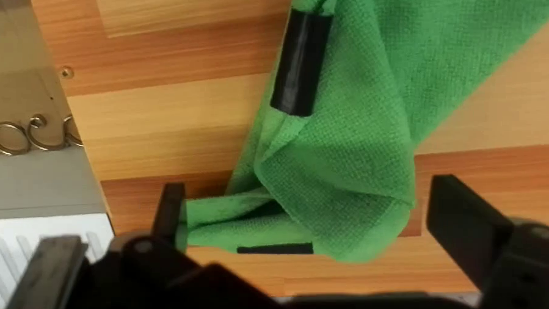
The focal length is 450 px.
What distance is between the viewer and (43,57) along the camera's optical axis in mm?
360

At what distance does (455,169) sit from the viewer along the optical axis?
0.243 m

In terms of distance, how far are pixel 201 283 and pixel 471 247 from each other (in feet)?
0.289

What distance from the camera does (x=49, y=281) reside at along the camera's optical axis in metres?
0.095

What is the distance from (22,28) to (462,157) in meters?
0.333

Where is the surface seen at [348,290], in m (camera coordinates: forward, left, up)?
(0.311, -0.050, -0.093)

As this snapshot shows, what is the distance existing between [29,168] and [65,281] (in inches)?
13.32

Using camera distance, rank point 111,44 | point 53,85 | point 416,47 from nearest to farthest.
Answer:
point 416,47
point 111,44
point 53,85

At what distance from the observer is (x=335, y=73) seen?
20.6 cm

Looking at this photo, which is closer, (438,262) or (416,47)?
(416,47)

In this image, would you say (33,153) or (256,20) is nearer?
(256,20)

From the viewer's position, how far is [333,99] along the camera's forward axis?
0.687ft

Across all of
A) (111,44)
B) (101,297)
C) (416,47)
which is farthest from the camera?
(111,44)

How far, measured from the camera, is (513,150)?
0.765 ft

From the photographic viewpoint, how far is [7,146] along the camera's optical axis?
40.8 centimetres

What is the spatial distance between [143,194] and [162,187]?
0.052 feet

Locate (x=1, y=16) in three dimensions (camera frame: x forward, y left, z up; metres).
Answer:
(0.336, 0.215, 0.109)

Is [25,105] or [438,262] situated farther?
[25,105]

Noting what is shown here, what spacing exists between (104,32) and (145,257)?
0.186 m

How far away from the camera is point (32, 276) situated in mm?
97

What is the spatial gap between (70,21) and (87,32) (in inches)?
0.43

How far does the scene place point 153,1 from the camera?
0.789ft

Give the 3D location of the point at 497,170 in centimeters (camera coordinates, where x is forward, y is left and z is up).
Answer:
(24.0, -11.4, -0.8)
